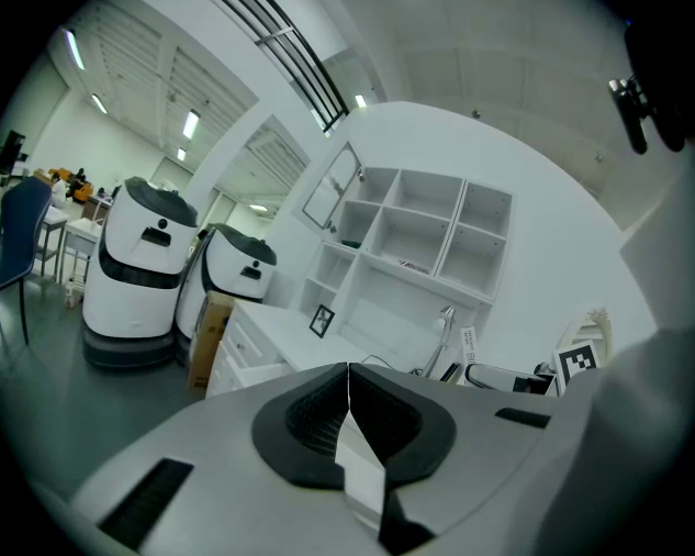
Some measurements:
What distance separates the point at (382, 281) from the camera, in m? 1.04m.
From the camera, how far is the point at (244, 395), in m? 0.06m.
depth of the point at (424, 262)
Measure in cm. 95cm.
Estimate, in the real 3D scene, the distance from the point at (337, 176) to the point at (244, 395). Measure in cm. 109cm.
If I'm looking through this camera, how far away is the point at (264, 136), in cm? 185cm.
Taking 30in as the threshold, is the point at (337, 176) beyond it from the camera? Yep.
